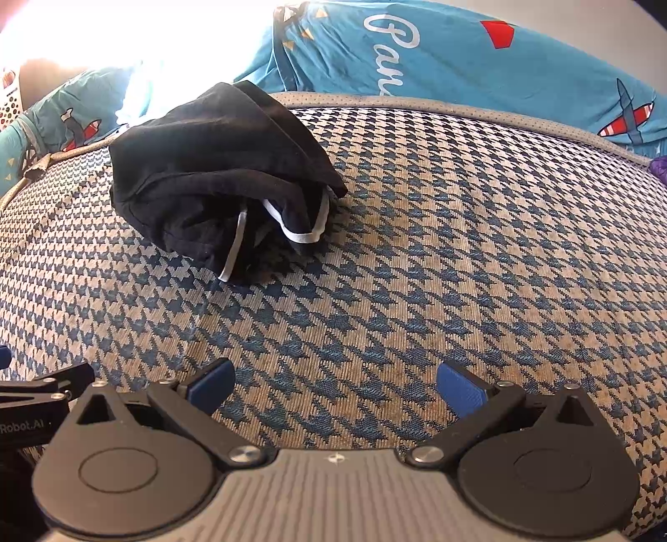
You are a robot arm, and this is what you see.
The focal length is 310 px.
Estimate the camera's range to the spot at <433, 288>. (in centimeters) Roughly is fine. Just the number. 21
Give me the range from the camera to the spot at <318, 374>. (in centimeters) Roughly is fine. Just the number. 17
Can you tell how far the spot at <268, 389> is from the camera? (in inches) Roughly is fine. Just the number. 7
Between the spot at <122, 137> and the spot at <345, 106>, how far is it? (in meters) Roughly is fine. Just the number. 0.31
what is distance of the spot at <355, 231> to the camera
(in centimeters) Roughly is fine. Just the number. 24
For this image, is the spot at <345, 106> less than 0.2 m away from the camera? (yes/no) No.
